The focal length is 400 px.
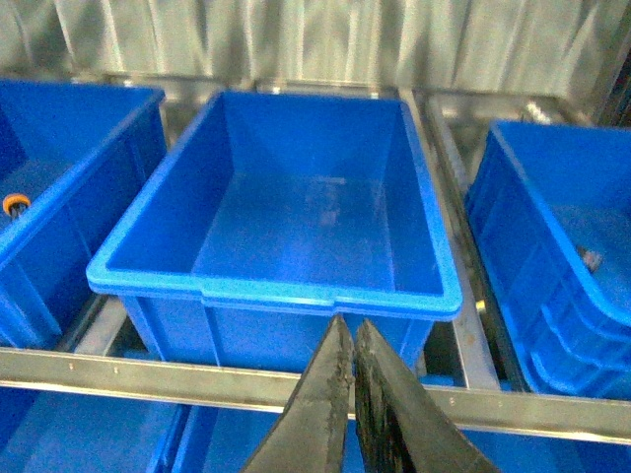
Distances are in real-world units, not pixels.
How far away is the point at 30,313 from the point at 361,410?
48.7 centimetres

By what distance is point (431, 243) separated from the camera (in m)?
0.423

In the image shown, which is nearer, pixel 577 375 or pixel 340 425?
pixel 340 425

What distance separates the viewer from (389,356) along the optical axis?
81 mm

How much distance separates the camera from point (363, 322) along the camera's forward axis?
101 millimetres

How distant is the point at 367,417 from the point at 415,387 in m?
0.014

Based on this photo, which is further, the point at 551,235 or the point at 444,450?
the point at 551,235

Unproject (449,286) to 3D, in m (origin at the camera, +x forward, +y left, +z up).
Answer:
(0.360, -0.122, -0.040)

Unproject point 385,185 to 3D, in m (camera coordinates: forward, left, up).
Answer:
(0.759, -0.136, 0.109)

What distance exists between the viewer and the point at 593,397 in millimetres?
415

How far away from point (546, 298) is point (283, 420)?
1.479ft

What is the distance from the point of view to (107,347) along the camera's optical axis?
45.7 centimetres

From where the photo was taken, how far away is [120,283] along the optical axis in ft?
1.154

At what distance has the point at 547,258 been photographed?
0.433 metres

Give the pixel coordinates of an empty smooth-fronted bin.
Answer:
(276,286)

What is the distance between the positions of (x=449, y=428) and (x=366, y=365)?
2.1 cm

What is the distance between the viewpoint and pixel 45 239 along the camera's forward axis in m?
0.450
